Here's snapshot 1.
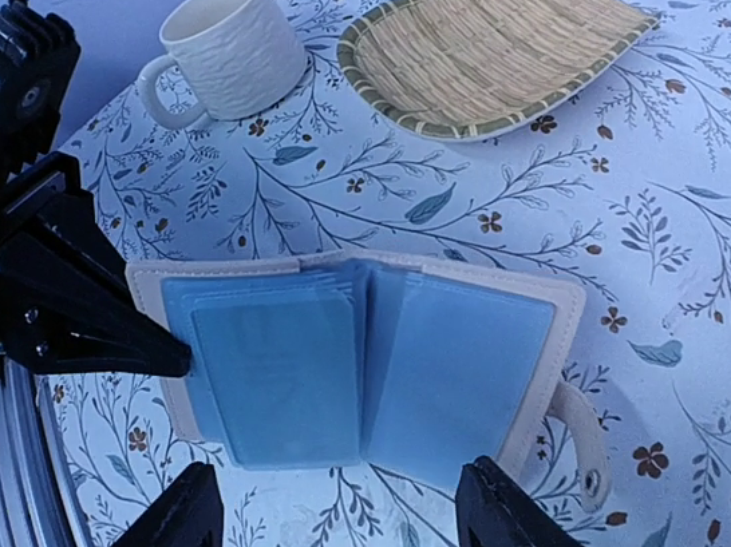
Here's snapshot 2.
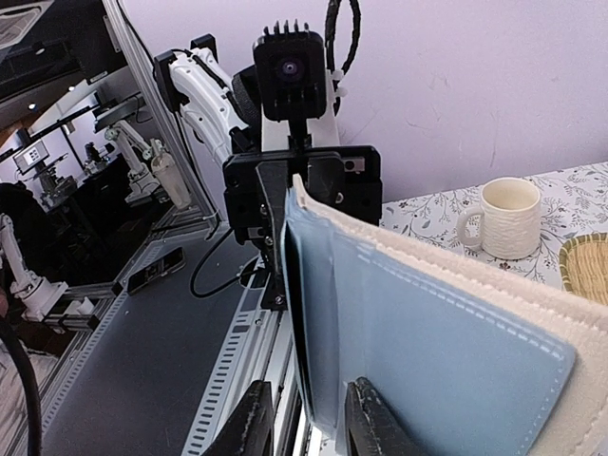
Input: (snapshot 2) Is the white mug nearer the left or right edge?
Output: Right
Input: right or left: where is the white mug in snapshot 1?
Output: Left
